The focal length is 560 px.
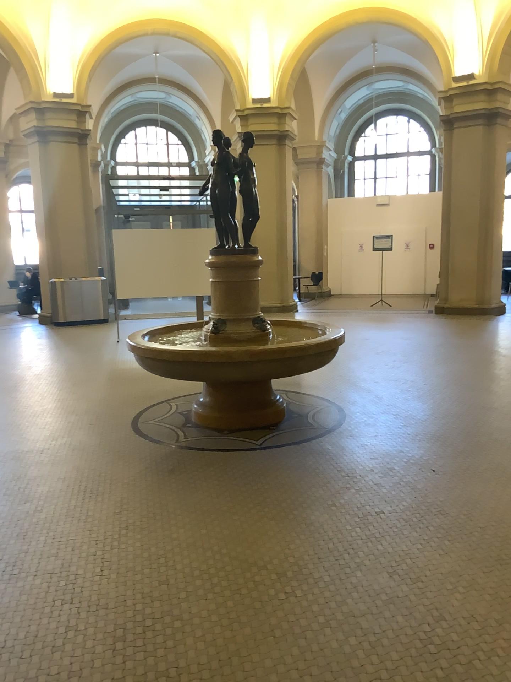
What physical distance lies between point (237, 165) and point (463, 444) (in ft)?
9.63

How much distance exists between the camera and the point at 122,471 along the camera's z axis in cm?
394

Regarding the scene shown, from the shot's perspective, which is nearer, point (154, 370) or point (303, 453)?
point (303, 453)

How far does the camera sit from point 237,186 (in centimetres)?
488

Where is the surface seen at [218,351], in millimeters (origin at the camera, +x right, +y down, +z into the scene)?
(-280, 140, 4367)

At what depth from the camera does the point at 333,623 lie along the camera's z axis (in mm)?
2316

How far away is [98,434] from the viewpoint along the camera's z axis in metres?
4.73

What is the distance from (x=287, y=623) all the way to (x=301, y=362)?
2394mm

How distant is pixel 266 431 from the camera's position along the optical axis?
4.75 metres

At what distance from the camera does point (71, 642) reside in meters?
2.26

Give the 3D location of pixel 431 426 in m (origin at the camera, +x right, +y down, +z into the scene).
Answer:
(1.47, 0.77, 4.70)

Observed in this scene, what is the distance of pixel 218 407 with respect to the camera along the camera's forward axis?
490 centimetres

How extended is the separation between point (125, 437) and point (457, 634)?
3087 mm

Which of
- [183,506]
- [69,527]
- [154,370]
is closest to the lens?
[69,527]

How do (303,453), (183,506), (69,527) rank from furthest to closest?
(303,453) → (183,506) → (69,527)

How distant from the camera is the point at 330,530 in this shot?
308 cm

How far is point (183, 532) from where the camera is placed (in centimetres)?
309

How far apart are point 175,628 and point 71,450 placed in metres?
2.34

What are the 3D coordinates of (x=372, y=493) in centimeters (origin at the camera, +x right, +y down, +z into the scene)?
(74, 100, 353)

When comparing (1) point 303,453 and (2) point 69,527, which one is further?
(1) point 303,453

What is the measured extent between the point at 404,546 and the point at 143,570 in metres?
1.32

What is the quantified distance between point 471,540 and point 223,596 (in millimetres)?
1330
